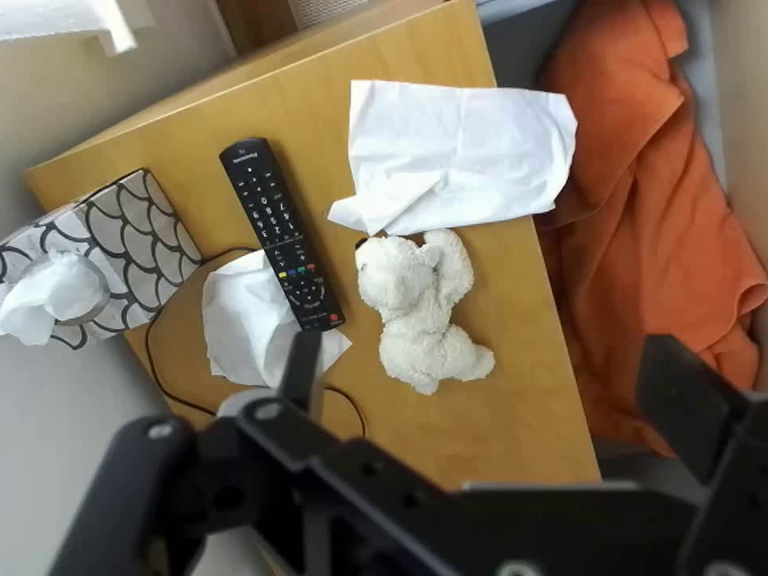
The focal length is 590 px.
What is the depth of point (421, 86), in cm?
52.2
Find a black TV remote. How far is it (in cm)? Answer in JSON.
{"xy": [247, 157], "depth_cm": 54.9}
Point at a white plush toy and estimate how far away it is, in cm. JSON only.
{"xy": [414, 277], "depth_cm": 54.2}
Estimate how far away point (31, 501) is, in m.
0.562
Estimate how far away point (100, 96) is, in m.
0.804
